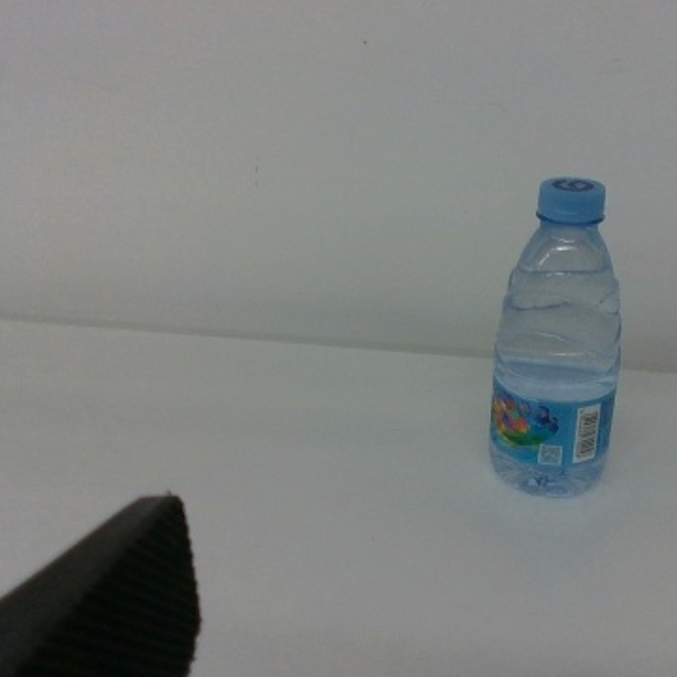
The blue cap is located 33.8 cm from the end effector's fingertips.
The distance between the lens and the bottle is 44.3 cm.
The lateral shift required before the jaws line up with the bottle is 5.5 cm to the right.
